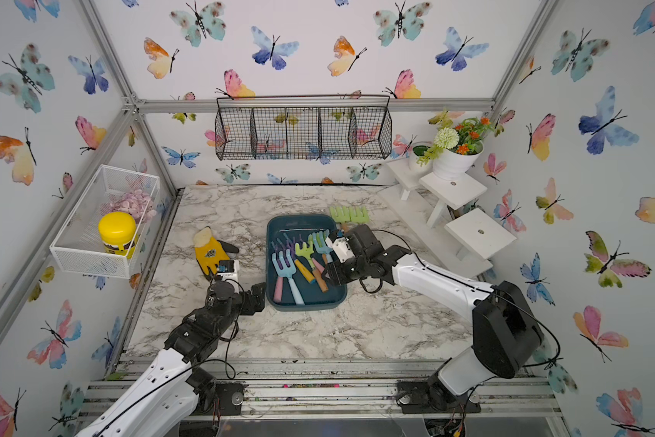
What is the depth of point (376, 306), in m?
0.92
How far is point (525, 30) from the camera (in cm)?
80.4
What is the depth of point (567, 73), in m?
0.71
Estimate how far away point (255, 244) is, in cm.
106.7
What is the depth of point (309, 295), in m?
0.93
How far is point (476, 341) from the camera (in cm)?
47.6
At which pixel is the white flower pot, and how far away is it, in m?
(451, 165), 0.894 m
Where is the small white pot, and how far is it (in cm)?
(424, 168), 102.4 cm
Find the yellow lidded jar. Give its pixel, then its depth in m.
(117, 228), 0.645 m
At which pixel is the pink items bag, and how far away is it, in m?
(138, 204), 0.705 m
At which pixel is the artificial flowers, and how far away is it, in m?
(467, 138), 0.843 m
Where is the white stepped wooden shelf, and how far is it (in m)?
(463, 241), 0.882 m
